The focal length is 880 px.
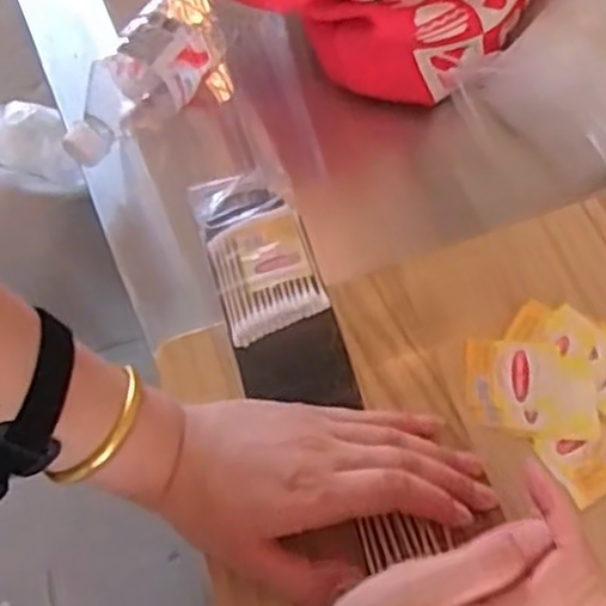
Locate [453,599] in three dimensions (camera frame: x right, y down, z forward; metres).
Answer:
(0.061, 0.119, 0.377)

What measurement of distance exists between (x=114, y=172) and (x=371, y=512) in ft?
1.055

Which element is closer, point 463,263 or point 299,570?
point 299,570

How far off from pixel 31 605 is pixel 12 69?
775mm

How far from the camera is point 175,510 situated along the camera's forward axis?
1.471 feet

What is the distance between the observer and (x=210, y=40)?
0.640 m

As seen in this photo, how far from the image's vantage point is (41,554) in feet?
3.150

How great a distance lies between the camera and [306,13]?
1.914ft

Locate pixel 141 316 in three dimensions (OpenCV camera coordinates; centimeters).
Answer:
(-11.7, 0.9, 64.1)

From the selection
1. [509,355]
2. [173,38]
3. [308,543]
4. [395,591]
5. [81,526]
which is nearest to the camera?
[395,591]

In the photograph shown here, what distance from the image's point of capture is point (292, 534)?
17.59 inches

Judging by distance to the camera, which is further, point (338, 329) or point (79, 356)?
point (338, 329)

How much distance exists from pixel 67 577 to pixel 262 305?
0.561 m

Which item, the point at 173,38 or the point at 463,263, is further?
the point at 173,38

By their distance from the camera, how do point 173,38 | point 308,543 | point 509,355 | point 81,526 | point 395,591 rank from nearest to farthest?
point 395,591, point 308,543, point 509,355, point 173,38, point 81,526

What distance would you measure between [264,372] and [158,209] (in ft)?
0.613

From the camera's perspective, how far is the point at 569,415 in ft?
1.586

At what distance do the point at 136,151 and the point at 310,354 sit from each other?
22.1 centimetres

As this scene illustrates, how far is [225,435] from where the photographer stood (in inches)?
18.06

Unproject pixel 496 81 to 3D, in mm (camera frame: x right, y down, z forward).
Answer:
(126, -144, 569)

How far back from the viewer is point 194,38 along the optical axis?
61.8 centimetres

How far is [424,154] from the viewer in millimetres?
638

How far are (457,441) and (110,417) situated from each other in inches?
7.19
